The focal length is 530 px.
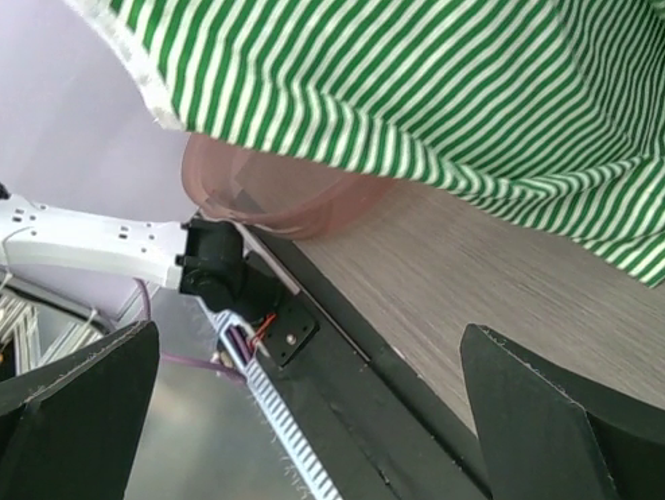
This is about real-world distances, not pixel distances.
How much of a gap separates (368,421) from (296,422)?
9.2cm

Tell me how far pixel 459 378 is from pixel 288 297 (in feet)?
0.84

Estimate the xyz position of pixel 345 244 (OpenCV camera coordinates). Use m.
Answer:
(0.015, -0.006, 0.649)

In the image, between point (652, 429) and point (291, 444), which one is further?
point (291, 444)

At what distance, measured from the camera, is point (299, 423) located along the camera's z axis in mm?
562

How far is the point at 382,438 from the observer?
493 millimetres

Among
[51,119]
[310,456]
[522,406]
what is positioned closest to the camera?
[522,406]

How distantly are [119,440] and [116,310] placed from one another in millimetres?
871

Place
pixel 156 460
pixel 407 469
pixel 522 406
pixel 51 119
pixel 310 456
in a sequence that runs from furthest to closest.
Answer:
pixel 51 119
pixel 156 460
pixel 310 456
pixel 407 469
pixel 522 406

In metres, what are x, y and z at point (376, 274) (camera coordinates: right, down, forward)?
(0.049, 0.028, 0.597)

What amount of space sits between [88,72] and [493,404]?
2.572 ft

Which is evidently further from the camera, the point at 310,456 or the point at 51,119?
the point at 51,119

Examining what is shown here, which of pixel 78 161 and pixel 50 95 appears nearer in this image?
pixel 50 95

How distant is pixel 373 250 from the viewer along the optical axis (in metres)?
0.61

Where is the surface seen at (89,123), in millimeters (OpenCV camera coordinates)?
(-361, -188, 772)

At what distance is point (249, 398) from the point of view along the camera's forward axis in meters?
0.63

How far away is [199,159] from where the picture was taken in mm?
783

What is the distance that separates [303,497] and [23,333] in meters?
0.95

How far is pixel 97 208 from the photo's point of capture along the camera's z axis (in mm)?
833

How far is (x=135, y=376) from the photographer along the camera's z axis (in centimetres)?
12.7

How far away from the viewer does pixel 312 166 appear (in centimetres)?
76.4

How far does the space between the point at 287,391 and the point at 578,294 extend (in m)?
0.32

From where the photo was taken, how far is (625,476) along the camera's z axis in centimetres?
7.1
